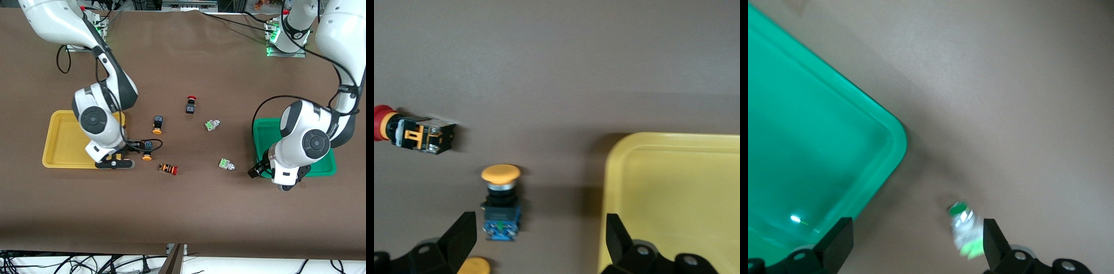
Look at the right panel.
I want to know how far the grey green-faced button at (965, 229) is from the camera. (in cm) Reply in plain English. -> As far as I can tell, the grey green-faced button at (965, 229) is 31.0 cm from the camera.
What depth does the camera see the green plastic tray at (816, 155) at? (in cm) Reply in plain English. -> The depth of the green plastic tray at (816, 155) is 27.9 cm.
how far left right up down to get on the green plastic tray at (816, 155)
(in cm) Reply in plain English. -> To face the green plastic tray at (816, 155) head-on, the hand should translate 13.7 cm left and 3.2 cm up.
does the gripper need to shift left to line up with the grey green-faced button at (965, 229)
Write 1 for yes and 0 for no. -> 0
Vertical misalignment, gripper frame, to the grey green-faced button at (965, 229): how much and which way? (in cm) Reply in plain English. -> The tool-frame vertical offset from the gripper line to the grey green-faced button at (965, 229) comes out to 7.7 cm down.
